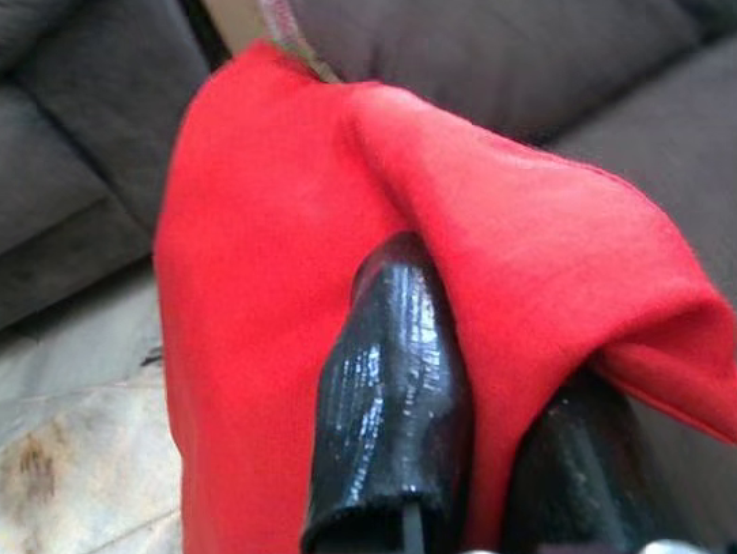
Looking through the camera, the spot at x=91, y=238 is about 88.0 centimeters away.
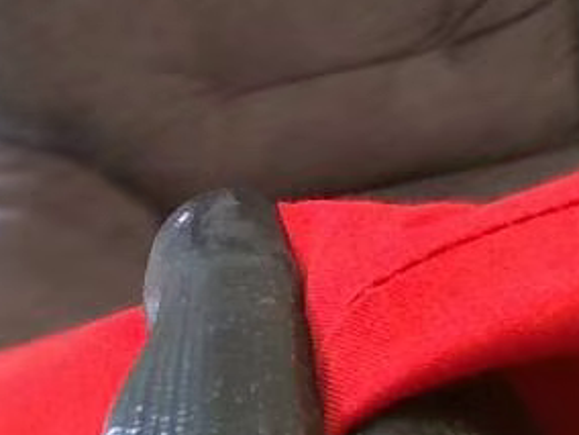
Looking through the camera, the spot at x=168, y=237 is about 8.7 centimeters away.
